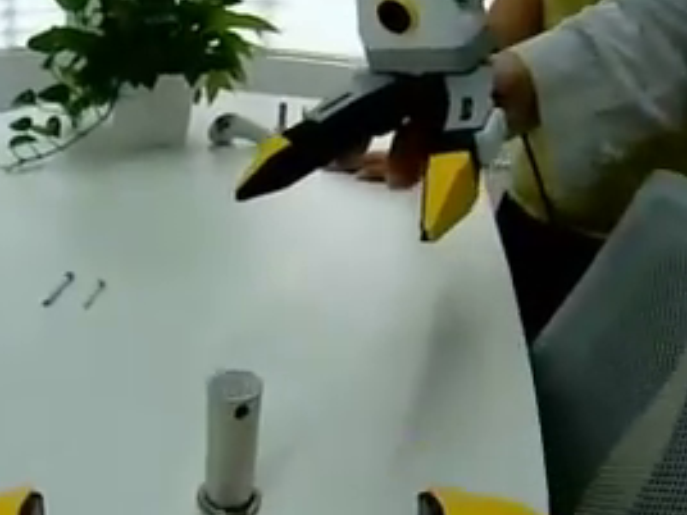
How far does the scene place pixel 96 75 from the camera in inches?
29.13

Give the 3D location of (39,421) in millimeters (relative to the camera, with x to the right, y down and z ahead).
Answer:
(-146, 83, 228)

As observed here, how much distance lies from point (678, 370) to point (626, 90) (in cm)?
19.8

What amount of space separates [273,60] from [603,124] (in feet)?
7.45

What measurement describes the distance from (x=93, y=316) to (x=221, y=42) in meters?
0.65

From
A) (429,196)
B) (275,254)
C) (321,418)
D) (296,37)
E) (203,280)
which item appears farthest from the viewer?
(296,37)

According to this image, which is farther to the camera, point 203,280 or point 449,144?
point 203,280

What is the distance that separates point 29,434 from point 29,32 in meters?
3.36

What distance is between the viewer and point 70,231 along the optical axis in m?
0.46

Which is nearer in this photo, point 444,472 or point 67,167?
point 444,472

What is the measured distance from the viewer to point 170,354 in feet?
1.00

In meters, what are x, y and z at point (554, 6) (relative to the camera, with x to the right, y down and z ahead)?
(0.329, -0.360, 0.699)

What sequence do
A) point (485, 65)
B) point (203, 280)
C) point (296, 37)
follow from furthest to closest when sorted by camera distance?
point (296, 37)
point (203, 280)
point (485, 65)

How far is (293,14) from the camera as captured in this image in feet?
7.71

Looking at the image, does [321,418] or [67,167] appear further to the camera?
[67,167]

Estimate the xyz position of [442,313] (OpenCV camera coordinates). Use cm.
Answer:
(7.6, 4.2, 41.0)

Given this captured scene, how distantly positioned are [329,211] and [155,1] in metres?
0.48

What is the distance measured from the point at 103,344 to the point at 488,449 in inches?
9.06

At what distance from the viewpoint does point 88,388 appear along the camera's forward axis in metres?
0.26

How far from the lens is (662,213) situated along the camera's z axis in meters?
0.31

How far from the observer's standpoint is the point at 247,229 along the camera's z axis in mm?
531

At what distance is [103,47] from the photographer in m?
0.73

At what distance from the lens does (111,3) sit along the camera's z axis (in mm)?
747
